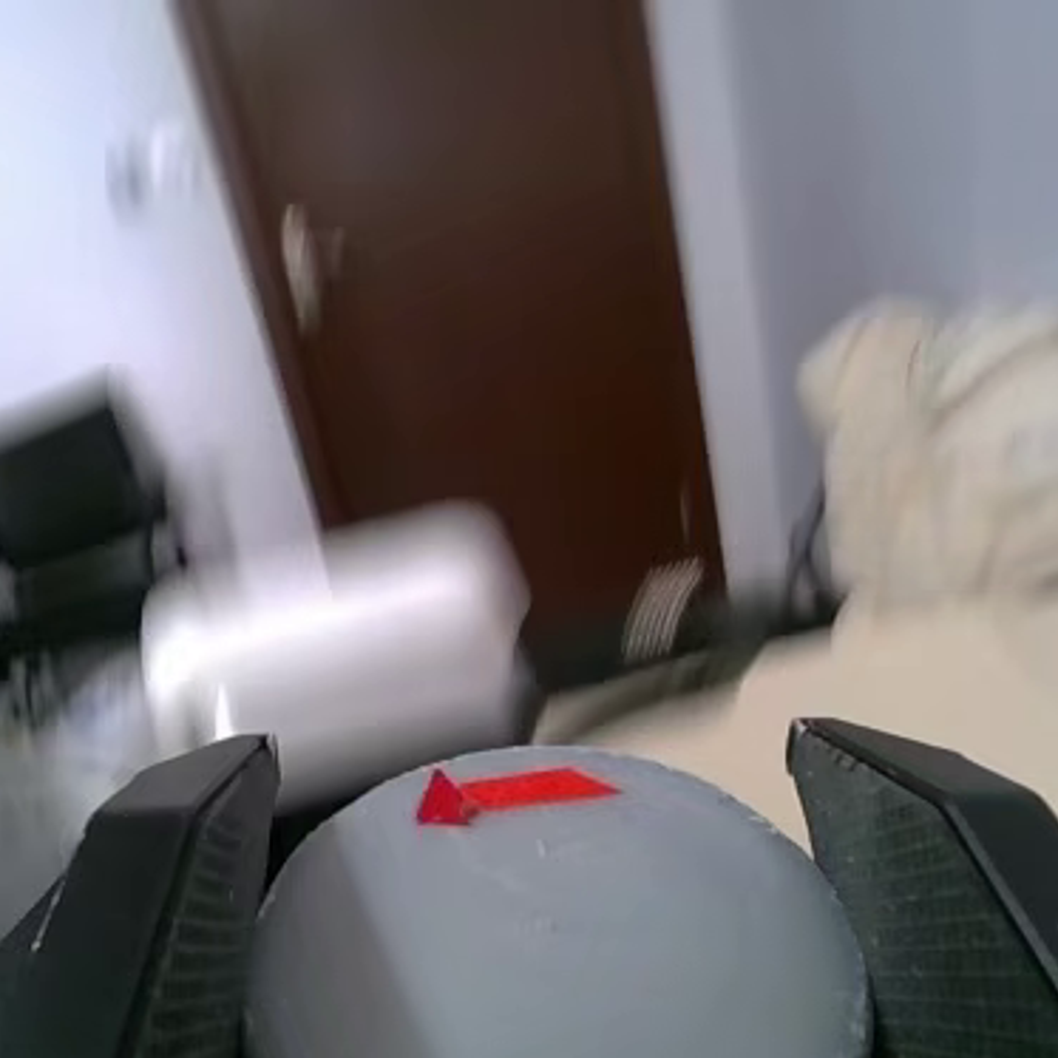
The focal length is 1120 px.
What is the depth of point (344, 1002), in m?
0.080
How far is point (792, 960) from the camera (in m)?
0.081
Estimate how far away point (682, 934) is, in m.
0.084
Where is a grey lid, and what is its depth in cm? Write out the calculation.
Location: (560, 1036)
Opposite edges: (251, 1028), (869, 1028)
Size in pixels = 869 - 251 = 618 px
Actual size ≈ 4.3 cm
Distance from the camera = focal length × actual size / size in pixels = 1120 × 4.3 / 618 = 7.8 cm
